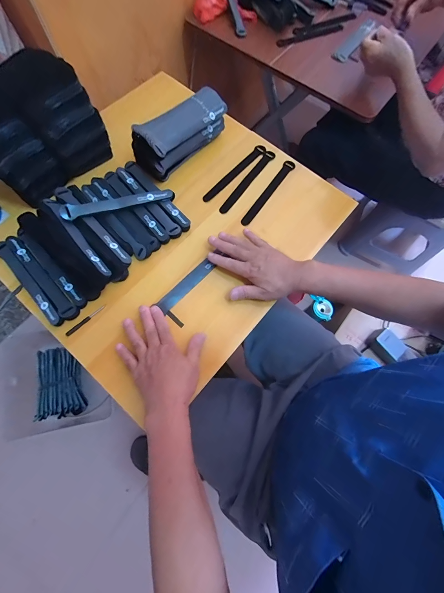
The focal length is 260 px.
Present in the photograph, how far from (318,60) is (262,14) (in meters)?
0.197

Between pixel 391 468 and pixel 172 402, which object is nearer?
pixel 391 468

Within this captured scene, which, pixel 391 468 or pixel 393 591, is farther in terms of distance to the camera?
pixel 391 468

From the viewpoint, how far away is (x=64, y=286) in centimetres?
44.6

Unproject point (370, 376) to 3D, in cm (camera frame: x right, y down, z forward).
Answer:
(20.5, 10.9, 35.2)

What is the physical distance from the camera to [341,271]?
0.404 metres

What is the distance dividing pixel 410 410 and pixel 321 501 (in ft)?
0.433

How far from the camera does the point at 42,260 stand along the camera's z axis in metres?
0.462

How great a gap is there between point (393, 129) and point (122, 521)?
53.45 inches

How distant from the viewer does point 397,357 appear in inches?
26.30

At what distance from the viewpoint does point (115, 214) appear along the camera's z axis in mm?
488

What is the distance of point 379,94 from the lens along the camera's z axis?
0.594 metres

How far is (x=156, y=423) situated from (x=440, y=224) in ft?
3.118

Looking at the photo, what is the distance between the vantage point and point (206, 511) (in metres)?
0.312

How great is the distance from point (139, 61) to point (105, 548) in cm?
140.3

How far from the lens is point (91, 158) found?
1.682ft

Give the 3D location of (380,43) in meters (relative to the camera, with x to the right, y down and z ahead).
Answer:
(0.327, -0.523, 0.528)

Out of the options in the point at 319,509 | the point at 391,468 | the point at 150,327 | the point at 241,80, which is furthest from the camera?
the point at 241,80

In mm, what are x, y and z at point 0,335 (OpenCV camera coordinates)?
(-814, 144, 939)

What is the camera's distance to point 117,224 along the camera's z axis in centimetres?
48.3

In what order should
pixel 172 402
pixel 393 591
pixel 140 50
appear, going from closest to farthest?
pixel 393 591 < pixel 172 402 < pixel 140 50

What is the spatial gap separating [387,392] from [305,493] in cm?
15.1

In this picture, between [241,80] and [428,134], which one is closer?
[428,134]
